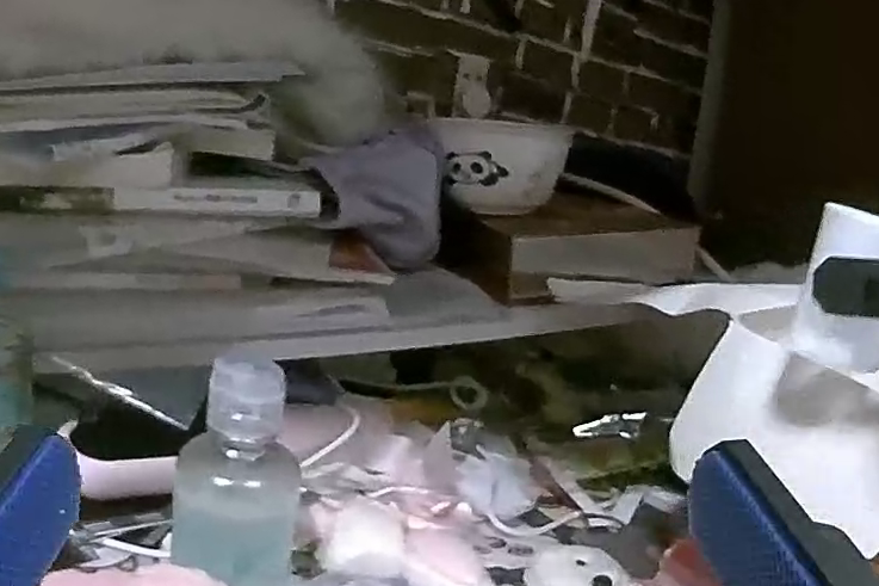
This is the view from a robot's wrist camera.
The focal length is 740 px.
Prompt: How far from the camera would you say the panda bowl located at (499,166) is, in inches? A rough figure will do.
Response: Around 19 in.

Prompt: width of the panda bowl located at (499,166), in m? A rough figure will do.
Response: Around 0.08 m.

